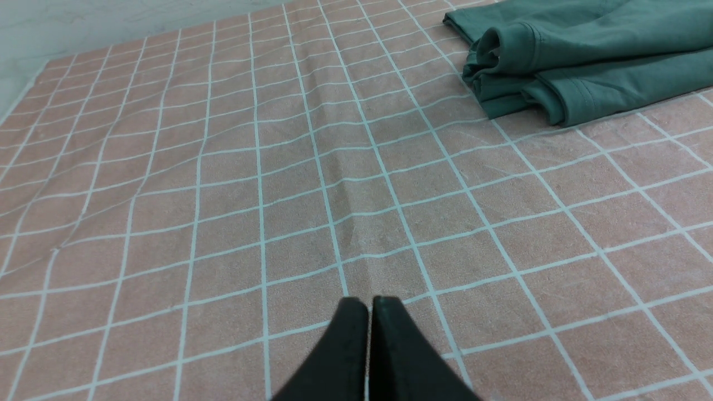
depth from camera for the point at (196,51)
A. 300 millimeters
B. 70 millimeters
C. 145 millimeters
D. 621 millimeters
D.
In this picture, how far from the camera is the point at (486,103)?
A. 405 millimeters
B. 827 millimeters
A.
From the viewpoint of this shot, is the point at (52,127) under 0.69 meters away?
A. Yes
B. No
A.
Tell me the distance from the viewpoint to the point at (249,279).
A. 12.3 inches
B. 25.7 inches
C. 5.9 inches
A.
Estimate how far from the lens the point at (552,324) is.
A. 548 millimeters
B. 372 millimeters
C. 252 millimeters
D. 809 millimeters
C.
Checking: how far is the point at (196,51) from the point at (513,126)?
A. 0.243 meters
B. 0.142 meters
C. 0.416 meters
C.
